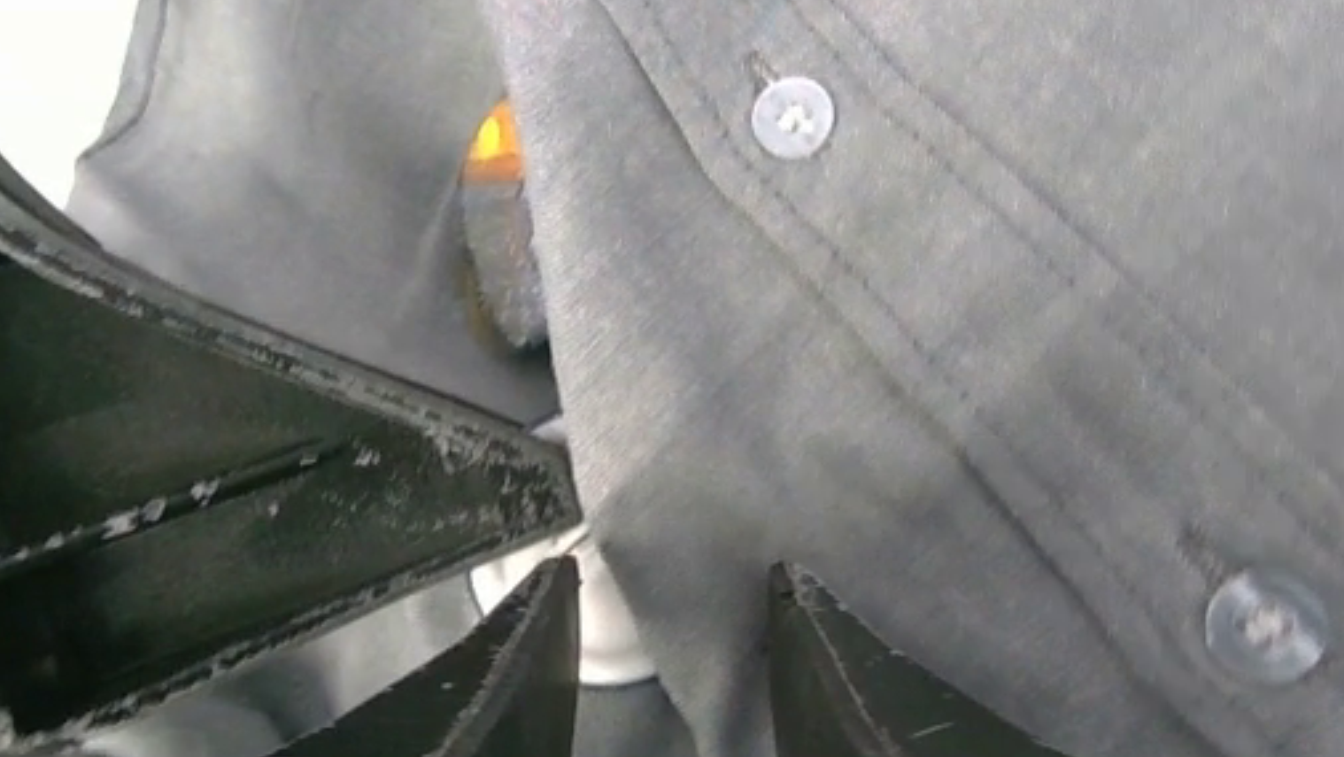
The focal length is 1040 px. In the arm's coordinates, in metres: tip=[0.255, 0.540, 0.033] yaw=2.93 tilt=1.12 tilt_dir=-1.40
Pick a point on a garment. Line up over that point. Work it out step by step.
Garment: at (697, 484)
Where the gripper would land: (672, 581)
Offset right in the picture ≈ 0.004 m
Offset up in the picture ≈ 0.014 m
Picture right, in the arm's axes = (cos(yaw), sin(yaw)) = (cos(2.93), sin(2.93)) = (-0.978, 0.210)
Picture up, in the arm's axes = (-sin(yaw), cos(yaw)) = (-0.210, -0.978)
Move = offset right × picture right + offset up × picture up = 0.004 × (-0.978, 0.210) + 0.014 × (-0.210, -0.978) = (-0.007, -0.013) m
Target = tip + move = (0.255, 0.540) + (-0.007, -0.013) = (0.248, 0.527) m
Length of the move = √((-0.007)² + (-0.013)²) = 0.015 m
Lined up to begin with (within 0.02 m)? 0.015 < 0.02, so yes
